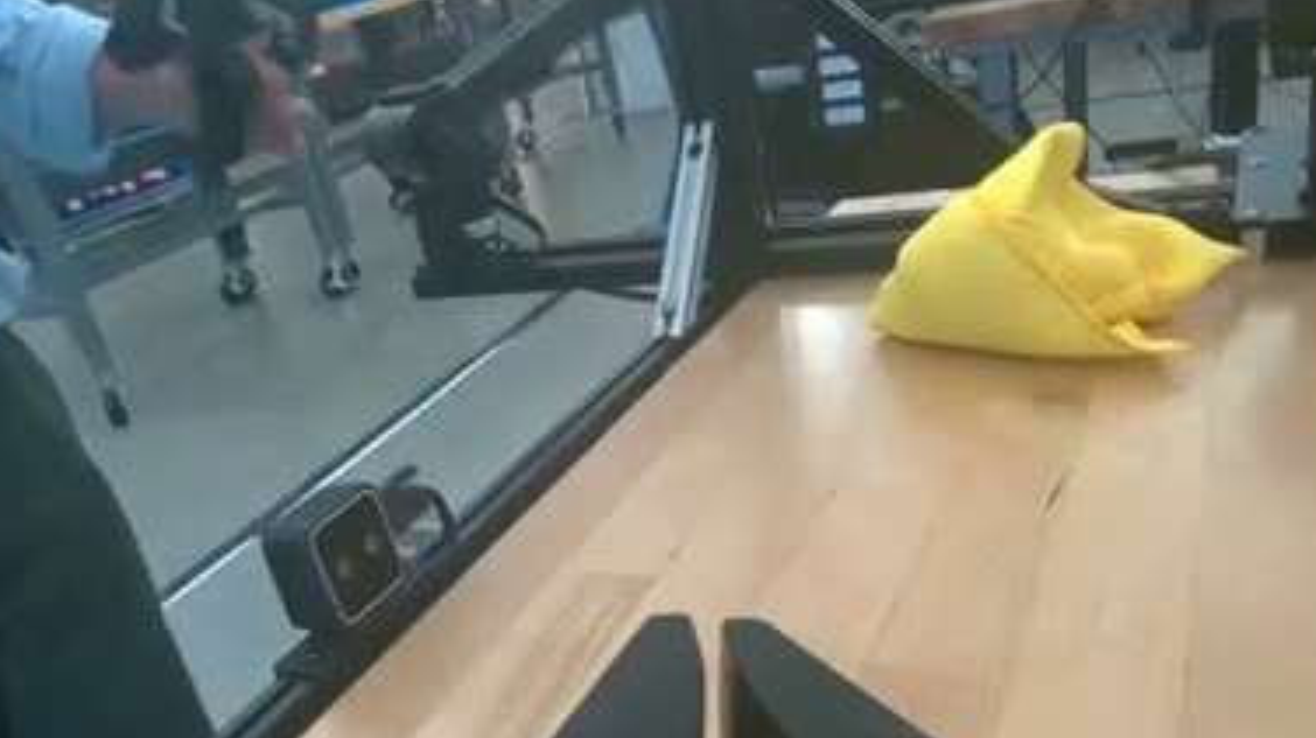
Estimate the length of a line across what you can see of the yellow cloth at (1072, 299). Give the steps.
True span: about 11.9 cm
Endpoints: (950, 204), (1141, 353)
Span in the image = sqrt((1141 - 950)^2 + (353 - 204)^2) = 242 px
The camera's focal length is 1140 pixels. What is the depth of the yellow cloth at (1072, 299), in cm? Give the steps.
Distance = focal length * true span / span in the image = 1140 * 11.9 / 242 = 56.1 cm
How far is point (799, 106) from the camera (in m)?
0.756
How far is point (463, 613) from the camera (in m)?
0.472
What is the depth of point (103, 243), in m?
3.722
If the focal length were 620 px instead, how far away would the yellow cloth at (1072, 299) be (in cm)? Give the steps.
Distance = focal length * true span / span in the image = 620 * 11.9 / 242 = 30.5 cm
